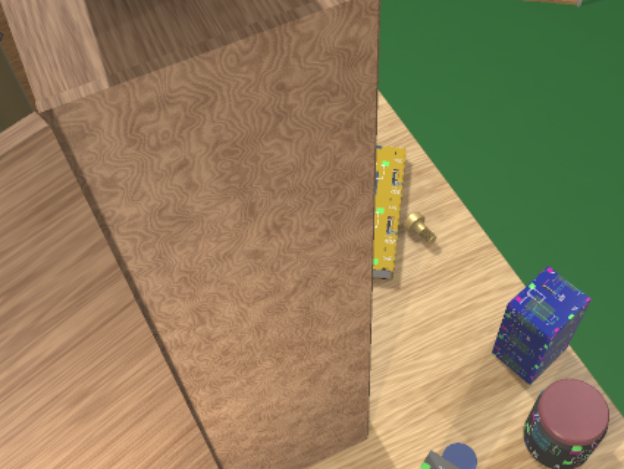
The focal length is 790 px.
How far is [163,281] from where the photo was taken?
520mm

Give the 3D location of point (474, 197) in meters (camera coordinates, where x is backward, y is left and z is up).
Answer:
(-2.126, -0.437, 0.097)

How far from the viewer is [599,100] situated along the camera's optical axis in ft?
7.51

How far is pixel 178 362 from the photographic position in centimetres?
61.4

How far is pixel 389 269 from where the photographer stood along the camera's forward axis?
1.07 metres

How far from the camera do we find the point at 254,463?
2.846 feet

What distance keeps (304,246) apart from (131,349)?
0.14 m

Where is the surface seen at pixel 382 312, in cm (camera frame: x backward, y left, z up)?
(-106.6, -9.5, -10.5)

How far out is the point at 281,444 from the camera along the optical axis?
85.6 cm

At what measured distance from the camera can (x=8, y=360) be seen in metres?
0.45

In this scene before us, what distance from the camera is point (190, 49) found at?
38.6 cm

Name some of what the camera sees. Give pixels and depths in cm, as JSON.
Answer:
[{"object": "jar", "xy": [566, 424], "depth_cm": 87.1}, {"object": "bolt", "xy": [419, 227], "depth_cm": 111.2}]
